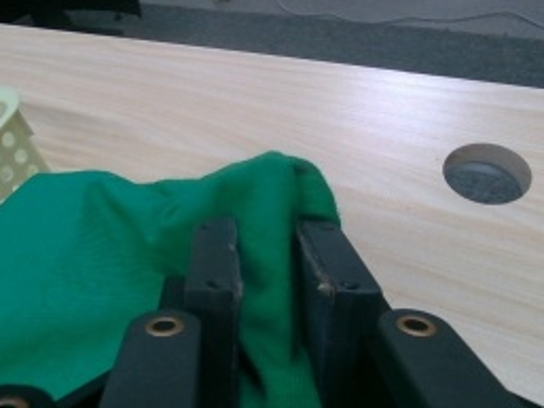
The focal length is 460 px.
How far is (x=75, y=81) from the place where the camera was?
0.41 m

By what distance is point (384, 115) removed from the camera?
0.34 m

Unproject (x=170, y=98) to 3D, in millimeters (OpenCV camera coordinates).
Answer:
(-86, -89, 383)

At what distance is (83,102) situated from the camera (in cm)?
39.3

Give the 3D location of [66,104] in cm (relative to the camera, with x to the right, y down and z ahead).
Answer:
(-18.2, -8.9, 39.4)

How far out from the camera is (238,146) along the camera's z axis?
0.34 m

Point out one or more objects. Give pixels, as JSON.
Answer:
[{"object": "green cloth", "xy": [37, 307]}]

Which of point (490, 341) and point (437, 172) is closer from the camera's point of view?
point (490, 341)

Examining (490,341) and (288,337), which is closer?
(288,337)

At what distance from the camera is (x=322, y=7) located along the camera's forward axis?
1633 millimetres

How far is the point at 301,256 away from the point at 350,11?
65.24 inches

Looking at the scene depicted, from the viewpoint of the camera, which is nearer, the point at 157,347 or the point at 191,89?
the point at 157,347

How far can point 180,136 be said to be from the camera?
35.4 centimetres

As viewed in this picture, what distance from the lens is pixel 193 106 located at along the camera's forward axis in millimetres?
374

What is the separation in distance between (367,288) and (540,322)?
0.21 m

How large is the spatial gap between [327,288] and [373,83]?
312 mm

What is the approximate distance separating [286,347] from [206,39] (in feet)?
5.38

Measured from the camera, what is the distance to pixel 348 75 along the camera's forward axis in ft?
1.23
